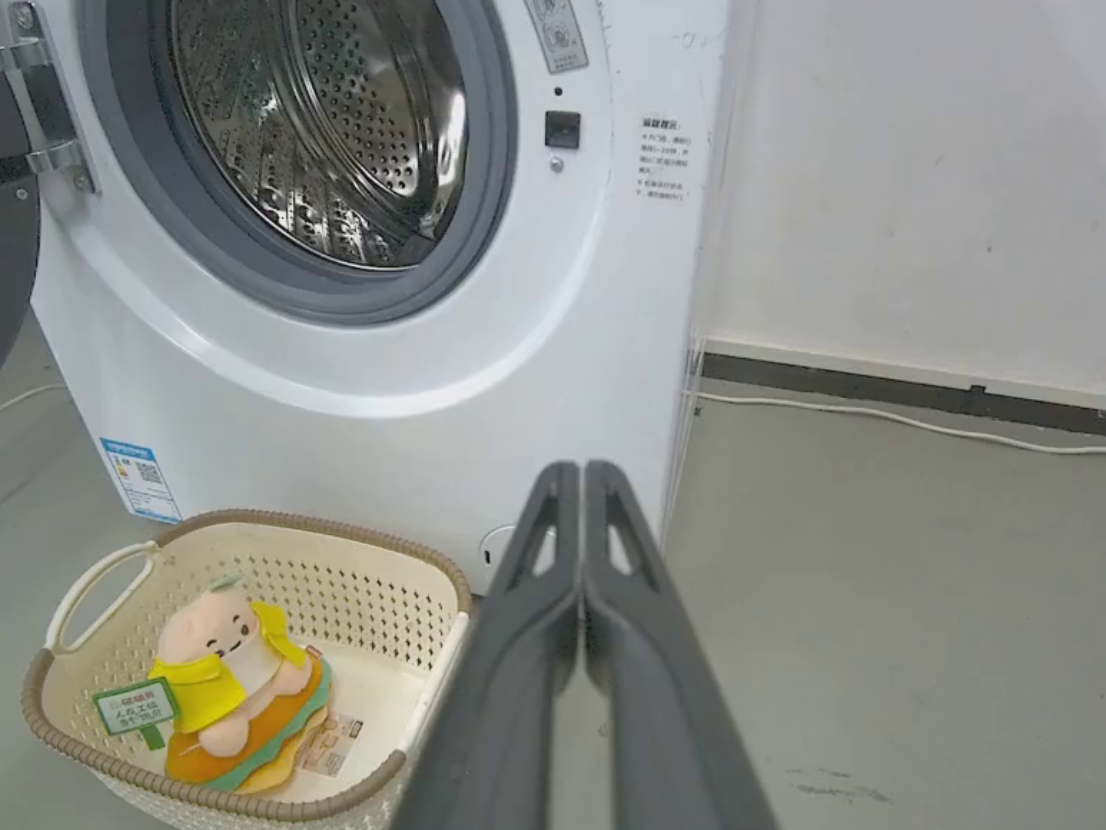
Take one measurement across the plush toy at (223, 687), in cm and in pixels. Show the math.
Actual size ≈ 13.4 cm
Endpoints: (156, 648), (301, 734)
Size in pixels = √((301 − 156)² + (734 − 648)²) = 169 px
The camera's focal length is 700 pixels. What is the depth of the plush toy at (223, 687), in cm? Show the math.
Depth = focal length × actual size / size in pixels = 700 × 13.4 / 169 = 55.5 cm
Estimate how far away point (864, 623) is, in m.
0.73
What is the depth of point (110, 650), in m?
0.56
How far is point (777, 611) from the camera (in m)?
0.74
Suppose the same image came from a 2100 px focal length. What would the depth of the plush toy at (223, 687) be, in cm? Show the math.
Depth = focal length × actual size / size in pixels = 2100 × 13.4 / 169 = 166.5 cm
